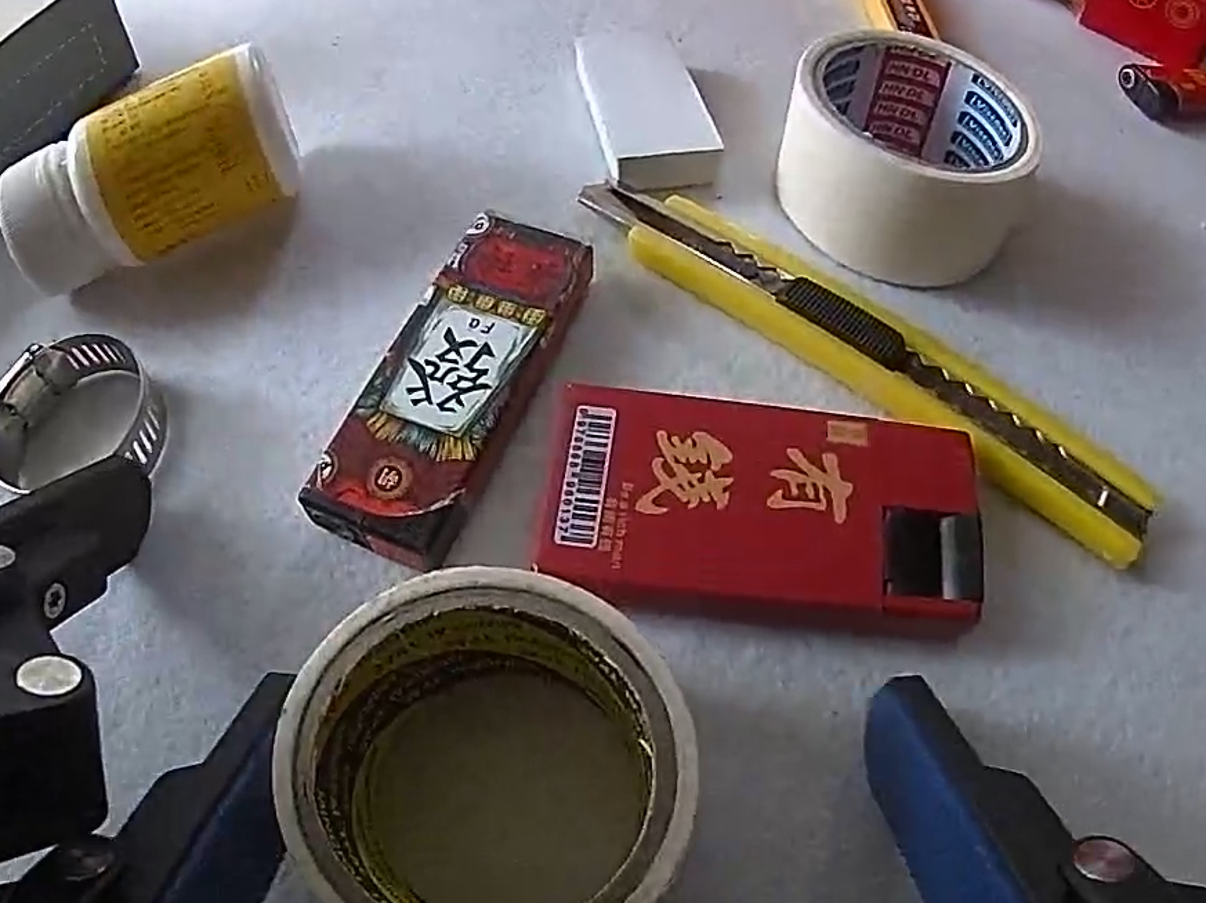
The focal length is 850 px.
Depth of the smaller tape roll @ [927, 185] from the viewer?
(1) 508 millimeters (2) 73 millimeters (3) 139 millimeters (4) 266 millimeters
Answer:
3
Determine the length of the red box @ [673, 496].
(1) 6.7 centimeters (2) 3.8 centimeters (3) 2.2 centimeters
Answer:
1
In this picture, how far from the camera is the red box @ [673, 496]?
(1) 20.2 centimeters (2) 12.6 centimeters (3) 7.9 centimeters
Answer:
2
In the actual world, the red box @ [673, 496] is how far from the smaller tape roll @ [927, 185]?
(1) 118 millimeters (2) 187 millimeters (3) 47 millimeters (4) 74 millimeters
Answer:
4
